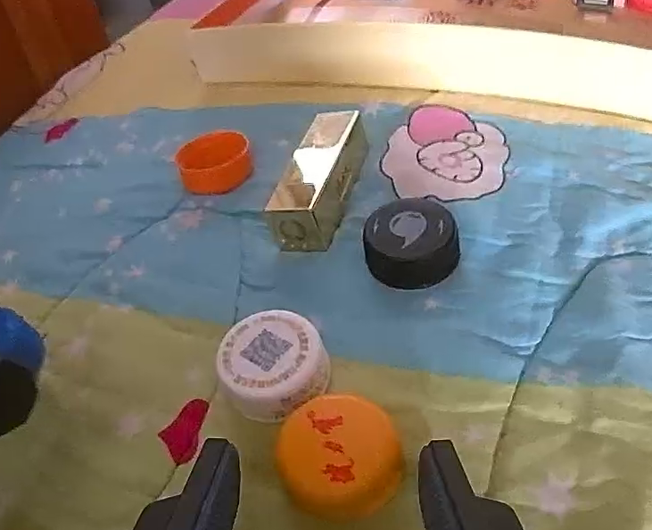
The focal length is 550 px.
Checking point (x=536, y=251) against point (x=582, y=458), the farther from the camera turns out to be point (x=536, y=251).
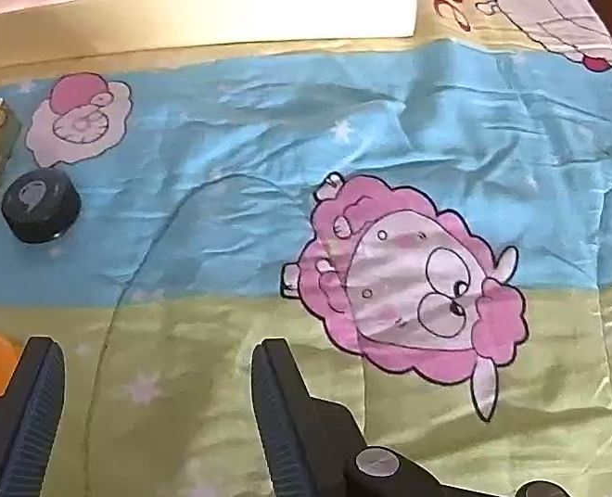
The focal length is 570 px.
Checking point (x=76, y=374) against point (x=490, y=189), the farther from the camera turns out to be point (x=490, y=189).
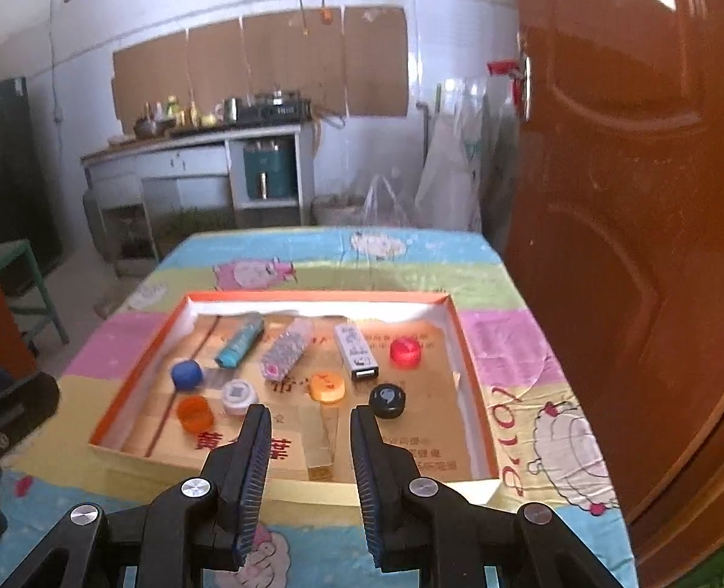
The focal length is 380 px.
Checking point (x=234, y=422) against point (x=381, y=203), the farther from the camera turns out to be point (x=381, y=203).
